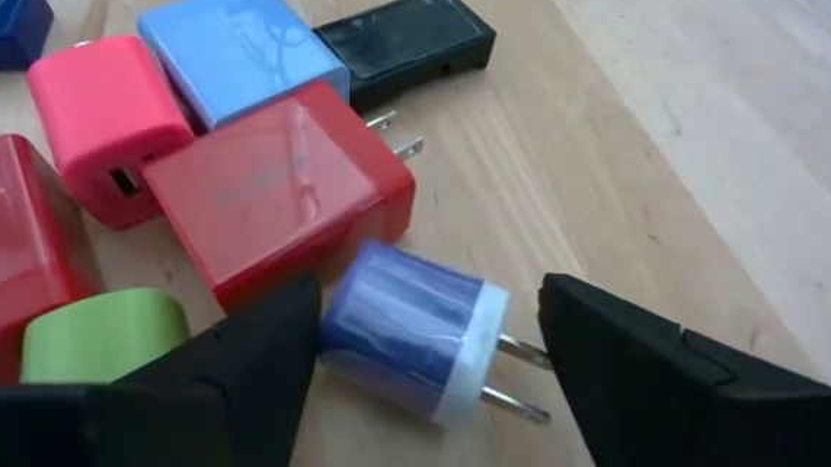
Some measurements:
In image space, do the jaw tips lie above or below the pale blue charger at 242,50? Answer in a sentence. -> In the photo, the jaw tips are below the pale blue charger at 242,50.
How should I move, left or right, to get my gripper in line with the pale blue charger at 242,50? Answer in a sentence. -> Compared with the jaws, the pale blue charger at 242,50 is off to the left.
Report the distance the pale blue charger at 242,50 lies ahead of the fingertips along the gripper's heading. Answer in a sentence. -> The gripper's remaining advance to be level with the pale blue charger at 242,50 is 2.0 in.
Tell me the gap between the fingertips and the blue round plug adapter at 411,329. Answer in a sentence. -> The separation between the fingertips and the blue round plug adapter at 411,329 measures 0.8 in.
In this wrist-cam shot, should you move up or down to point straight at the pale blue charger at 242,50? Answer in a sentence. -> To face the pale blue charger at 242,50 head-on, the arm should shift in its camera frame up.
